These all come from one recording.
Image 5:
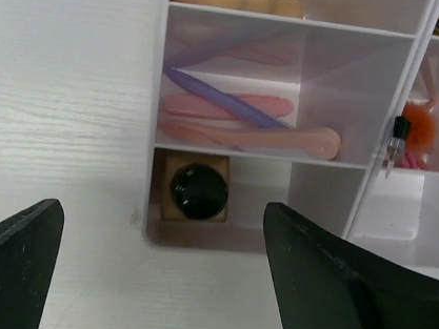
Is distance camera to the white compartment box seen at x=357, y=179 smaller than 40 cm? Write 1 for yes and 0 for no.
1

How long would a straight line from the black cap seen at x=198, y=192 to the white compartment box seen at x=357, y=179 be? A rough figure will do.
7 cm

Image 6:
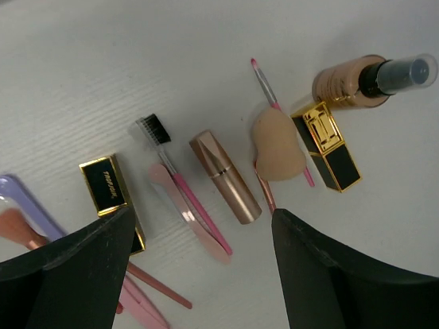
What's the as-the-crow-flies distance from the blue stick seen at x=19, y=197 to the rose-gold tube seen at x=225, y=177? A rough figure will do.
15 cm

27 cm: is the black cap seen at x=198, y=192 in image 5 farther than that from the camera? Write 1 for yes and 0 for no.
0

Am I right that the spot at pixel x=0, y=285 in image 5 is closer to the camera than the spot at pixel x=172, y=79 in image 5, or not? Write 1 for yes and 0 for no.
1

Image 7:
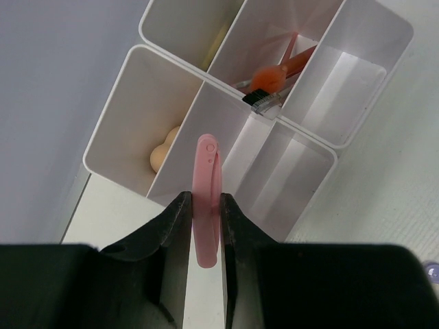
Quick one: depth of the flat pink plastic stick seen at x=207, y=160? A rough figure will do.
14 cm

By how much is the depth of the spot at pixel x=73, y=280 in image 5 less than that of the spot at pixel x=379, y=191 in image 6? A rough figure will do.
4 cm

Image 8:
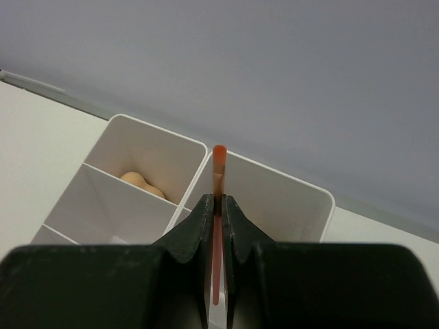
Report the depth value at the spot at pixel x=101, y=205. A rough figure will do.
26 cm

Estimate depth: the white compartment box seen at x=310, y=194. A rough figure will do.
19 cm

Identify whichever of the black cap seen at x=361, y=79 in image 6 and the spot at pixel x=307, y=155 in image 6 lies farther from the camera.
the spot at pixel x=307, y=155 in image 6

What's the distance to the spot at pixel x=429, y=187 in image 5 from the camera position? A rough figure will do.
28 cm

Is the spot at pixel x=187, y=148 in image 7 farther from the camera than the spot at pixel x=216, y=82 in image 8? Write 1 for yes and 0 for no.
0

